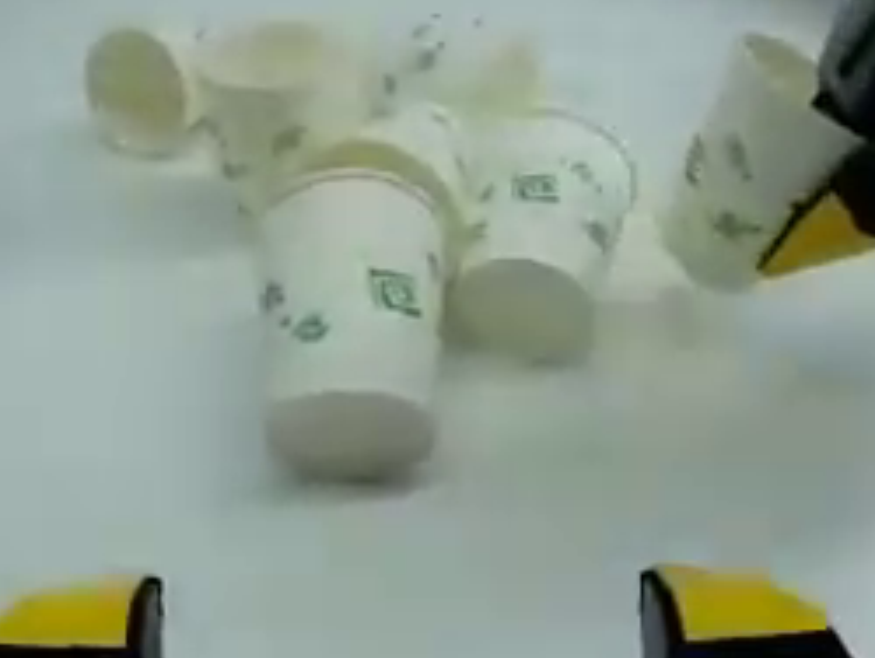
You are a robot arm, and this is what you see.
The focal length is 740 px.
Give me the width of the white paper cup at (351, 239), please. 5.3cm
